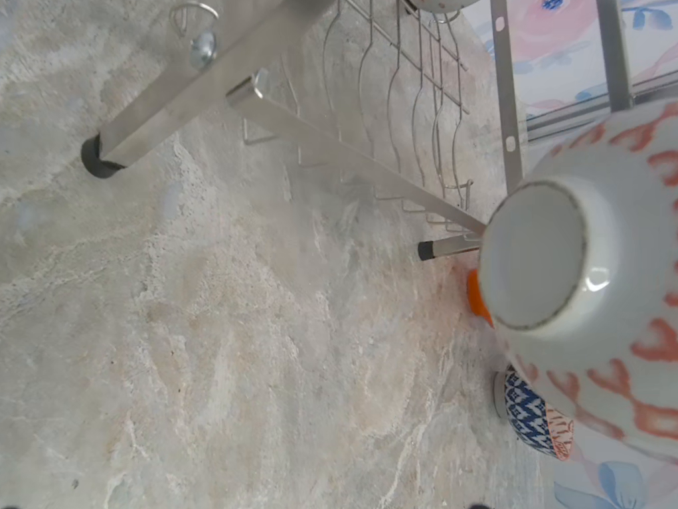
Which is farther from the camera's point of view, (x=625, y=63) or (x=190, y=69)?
(x=625, y=63)

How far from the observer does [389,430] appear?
337mm

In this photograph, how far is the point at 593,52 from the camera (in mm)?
721

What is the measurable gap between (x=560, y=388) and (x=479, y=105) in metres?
0.51

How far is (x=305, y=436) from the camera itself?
0.26m

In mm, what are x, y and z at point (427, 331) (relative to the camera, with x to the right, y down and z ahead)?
(72, 64, 412)

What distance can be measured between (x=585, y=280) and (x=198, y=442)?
0.16 metres

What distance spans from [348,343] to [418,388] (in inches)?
4.19

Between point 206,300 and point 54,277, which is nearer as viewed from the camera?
point 54,277

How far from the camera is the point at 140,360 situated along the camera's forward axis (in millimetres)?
174

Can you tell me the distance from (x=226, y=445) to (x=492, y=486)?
14.82 inches

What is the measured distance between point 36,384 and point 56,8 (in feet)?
0.45

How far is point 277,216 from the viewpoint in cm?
26.1

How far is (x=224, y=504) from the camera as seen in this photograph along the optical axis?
20.1 cm

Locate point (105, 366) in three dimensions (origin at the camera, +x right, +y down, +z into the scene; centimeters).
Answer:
(-9.2, 4.2, 16.1)

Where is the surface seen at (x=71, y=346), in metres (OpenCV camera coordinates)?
(-0.100, 0.032, 0.150)

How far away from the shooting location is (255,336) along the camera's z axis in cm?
23.3

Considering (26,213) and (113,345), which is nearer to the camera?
(26,213)

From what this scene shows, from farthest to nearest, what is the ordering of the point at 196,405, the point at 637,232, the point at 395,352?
1. the point at 395,352
2. the point at 196,405
3. the point at 637,232

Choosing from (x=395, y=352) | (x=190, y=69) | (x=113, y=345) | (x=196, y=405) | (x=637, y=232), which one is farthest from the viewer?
(x=395, y=352)

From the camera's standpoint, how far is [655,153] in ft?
0.49

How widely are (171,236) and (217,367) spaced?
0.06 meters

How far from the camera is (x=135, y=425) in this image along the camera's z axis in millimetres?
168
